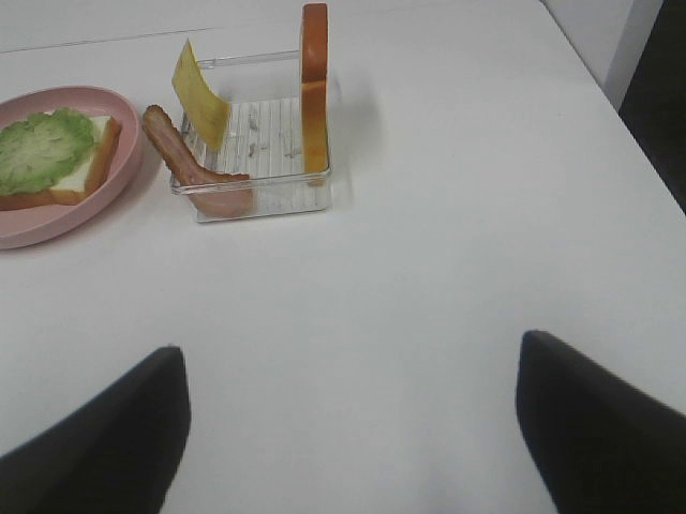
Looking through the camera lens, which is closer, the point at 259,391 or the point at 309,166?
the point at 259,391

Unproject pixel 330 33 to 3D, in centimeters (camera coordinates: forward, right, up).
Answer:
(65.7, -1.5, 25.0)

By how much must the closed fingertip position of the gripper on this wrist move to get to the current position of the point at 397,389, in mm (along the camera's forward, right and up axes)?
(240, 31, -61)

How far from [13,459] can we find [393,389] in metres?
0.30

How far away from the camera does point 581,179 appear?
471 millimetres

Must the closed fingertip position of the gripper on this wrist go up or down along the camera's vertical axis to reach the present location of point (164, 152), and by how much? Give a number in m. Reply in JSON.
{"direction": "up", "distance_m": 0.108}

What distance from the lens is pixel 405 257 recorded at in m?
0.43

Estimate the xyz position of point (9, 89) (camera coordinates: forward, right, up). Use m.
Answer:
(0.618, -0.381, 0.170)

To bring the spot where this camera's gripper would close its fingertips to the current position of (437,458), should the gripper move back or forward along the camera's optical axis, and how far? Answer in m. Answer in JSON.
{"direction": "forward", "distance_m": 0.209}

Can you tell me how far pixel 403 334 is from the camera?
38.3cm

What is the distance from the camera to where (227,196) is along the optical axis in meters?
0.45

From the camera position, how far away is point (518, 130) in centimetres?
52.0

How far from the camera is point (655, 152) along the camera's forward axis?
1.47m

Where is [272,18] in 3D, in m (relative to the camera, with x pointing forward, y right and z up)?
(0.683, -0.089, 0.279)

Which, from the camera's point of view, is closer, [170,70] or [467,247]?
[467,247]

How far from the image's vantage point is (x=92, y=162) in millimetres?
495

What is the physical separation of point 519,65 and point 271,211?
32.5 cm

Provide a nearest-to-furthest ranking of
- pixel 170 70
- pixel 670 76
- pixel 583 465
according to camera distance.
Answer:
pixel 583 465 → pixel 170 70 → pixel 670 76

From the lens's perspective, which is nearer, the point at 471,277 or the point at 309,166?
the point at 471,277

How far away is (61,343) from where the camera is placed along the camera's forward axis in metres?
0.40

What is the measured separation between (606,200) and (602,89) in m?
0.18

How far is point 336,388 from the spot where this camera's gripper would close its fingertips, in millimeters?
252

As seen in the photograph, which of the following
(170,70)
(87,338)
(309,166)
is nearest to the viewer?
(87,338)

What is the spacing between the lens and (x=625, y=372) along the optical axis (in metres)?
0.35

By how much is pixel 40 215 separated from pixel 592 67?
0.57 meters

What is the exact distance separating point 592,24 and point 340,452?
50.3cm

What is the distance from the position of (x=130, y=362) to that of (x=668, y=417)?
0.37 meters
